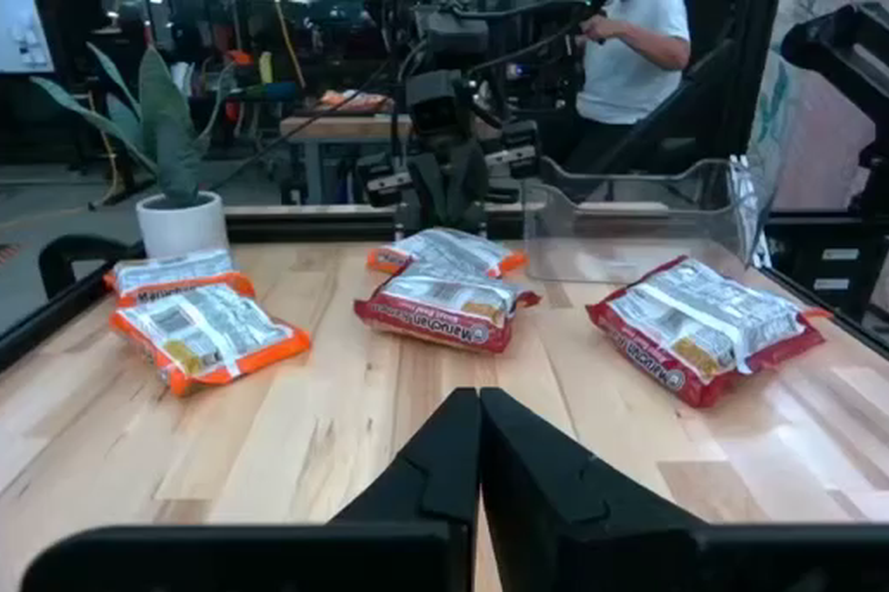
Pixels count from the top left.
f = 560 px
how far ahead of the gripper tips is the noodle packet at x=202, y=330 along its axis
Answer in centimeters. 33.8 cm
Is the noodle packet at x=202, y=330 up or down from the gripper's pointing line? Down
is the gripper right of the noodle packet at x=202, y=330 Yes
